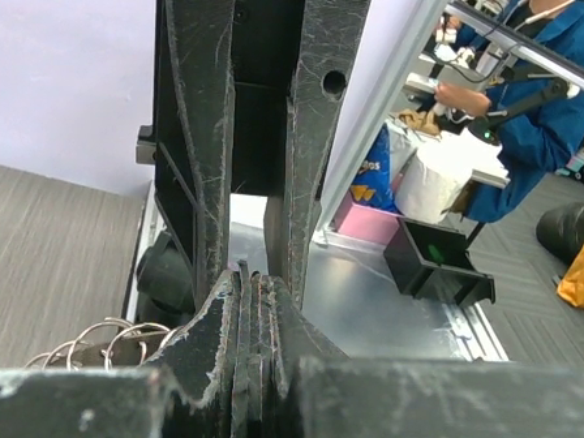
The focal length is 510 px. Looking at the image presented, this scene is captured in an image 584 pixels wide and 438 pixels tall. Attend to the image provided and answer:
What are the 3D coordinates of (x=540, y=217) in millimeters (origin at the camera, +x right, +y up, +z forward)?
(1735, 13, 3663)

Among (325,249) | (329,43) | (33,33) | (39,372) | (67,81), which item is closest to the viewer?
(39,372)

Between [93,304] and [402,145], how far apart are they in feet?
1.819

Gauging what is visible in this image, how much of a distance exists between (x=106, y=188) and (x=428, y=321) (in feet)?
1.821

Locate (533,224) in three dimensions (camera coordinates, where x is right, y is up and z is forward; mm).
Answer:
(1619, -40, 3510)

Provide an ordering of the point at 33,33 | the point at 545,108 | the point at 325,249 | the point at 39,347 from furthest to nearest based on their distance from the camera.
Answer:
the point at 545,108 → the point at 325,249 → the point at 33,33 → the point at 39,347

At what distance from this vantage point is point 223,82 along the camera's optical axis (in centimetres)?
15.6

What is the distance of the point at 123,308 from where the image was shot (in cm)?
61.0

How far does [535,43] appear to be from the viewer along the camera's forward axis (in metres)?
0.844

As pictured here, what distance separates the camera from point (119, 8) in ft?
2.149

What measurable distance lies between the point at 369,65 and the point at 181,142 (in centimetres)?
62.2

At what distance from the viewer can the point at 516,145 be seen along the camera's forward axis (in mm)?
1362

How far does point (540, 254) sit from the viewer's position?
124.76 inches

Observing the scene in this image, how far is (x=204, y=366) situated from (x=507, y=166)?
1496mm

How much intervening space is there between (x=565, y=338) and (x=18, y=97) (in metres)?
2.598

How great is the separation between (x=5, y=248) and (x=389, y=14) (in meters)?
0.589

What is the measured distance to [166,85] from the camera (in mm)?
178

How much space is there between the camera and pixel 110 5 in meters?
0.651

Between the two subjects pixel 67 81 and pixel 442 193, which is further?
pixel 442 193

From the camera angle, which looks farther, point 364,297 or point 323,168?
point 364,297

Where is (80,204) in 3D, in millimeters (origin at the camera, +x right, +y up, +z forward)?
(-308, 22, 727)

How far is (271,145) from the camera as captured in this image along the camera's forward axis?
7.48 inches

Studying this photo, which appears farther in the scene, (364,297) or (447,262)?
(447,262)
